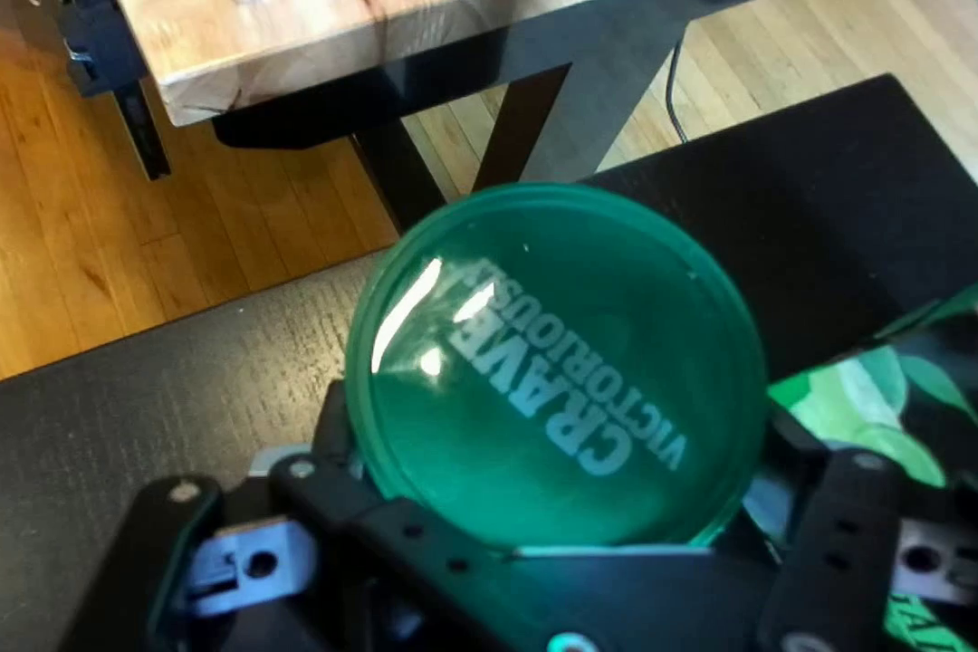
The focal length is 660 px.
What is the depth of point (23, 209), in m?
1.16
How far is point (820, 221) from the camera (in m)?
0.28
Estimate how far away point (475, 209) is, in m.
0.16
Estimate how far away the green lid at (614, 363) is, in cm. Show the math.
Real span: about 8.9 cm
Edge pixels: (346, 369), (762, 360)
Apparent span = sqrt((762 - 346)^2 + (369 - 360)^2) = 416 px
Depth = focal length * real span / apparent span = 660 * 8.9 / 416 = 14.1 cm
